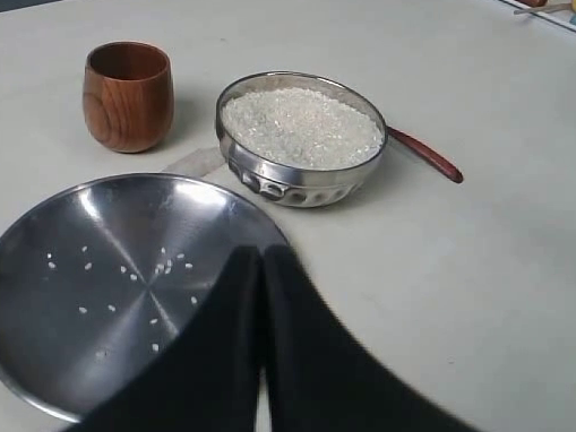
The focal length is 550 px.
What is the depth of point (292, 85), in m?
0.500
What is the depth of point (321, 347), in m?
0.077
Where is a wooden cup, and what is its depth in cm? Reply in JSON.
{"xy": [127, 83], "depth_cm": 42.8}
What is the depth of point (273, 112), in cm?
47.1
